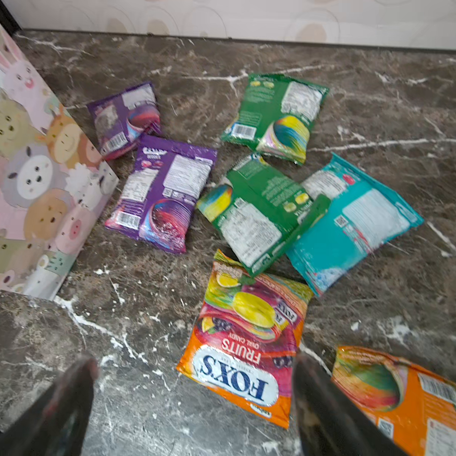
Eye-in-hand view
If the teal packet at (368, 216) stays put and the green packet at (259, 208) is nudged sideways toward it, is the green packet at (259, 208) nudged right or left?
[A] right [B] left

A

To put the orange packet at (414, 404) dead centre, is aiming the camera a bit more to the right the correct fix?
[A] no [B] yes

B

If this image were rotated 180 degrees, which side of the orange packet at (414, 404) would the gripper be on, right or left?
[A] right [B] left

A

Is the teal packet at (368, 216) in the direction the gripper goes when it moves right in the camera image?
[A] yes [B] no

A

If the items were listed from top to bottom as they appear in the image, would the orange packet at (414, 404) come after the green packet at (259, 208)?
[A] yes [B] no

A

